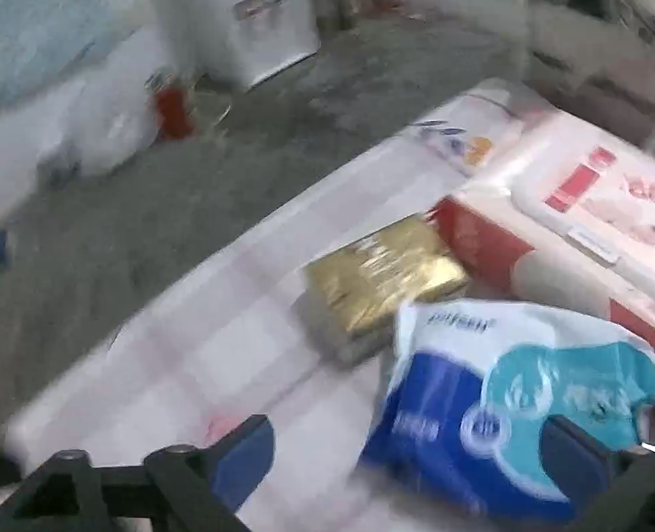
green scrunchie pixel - green scrunchie not visible
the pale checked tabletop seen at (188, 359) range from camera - 27 cm
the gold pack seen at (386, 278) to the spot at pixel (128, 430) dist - 16 cm
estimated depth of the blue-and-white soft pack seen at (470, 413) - 18 cm
